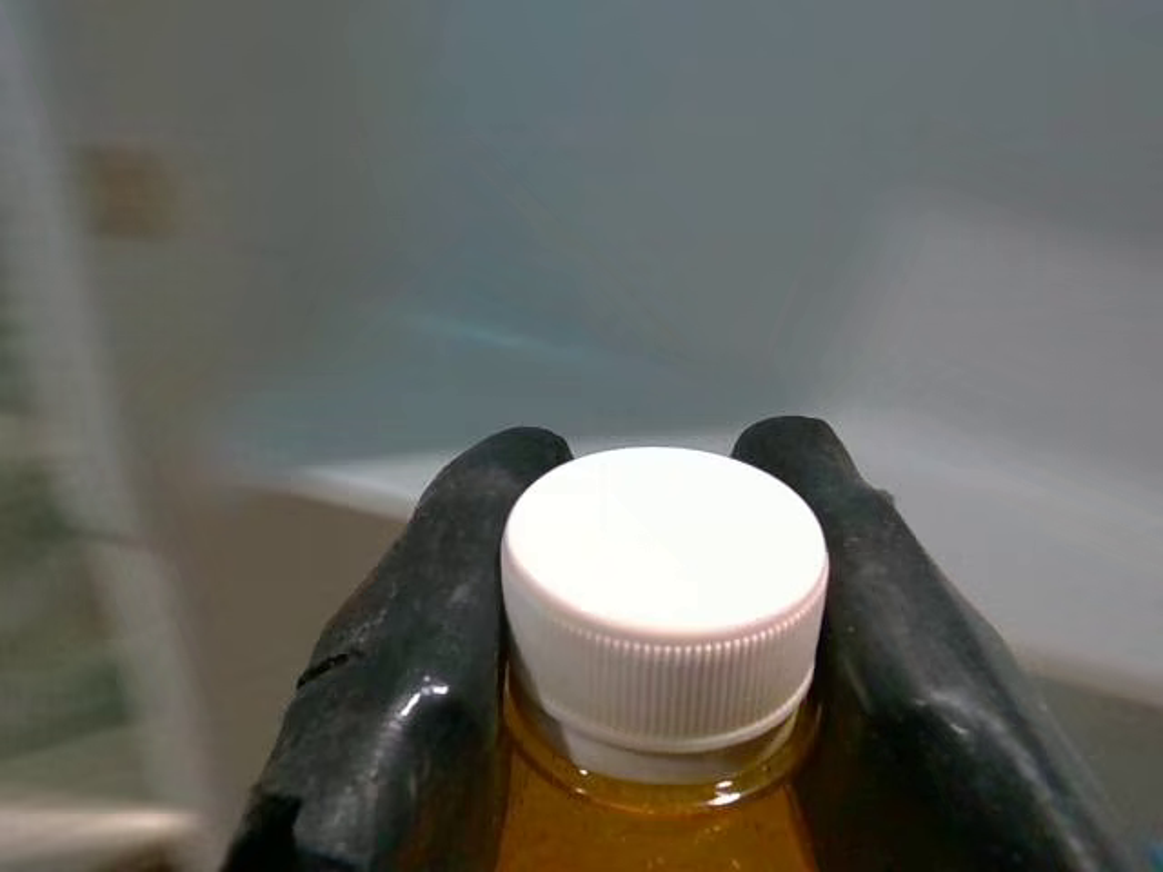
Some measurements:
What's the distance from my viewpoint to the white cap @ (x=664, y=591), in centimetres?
Approximately 5.8 centimetres
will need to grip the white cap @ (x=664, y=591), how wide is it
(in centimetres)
Approximately 2.6 centimetres
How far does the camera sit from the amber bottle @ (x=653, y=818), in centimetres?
Approximately 6.0 centimetres
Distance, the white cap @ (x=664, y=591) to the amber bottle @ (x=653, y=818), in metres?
Approximately 0.020 metres
